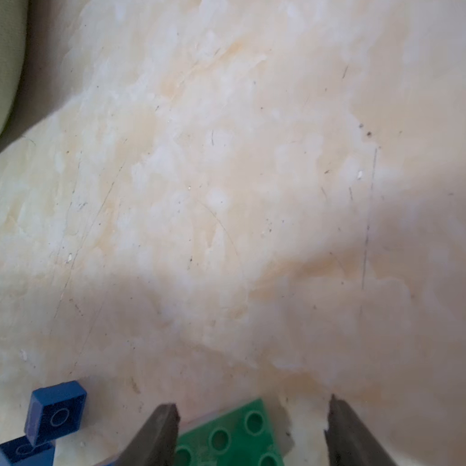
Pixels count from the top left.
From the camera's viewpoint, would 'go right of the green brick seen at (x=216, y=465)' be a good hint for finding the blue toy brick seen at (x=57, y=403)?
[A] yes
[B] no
B
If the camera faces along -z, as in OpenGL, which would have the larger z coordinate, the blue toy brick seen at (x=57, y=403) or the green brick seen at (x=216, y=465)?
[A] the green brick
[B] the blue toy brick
A
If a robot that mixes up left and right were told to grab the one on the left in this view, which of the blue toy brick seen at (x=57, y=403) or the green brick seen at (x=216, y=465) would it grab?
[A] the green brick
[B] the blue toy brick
A
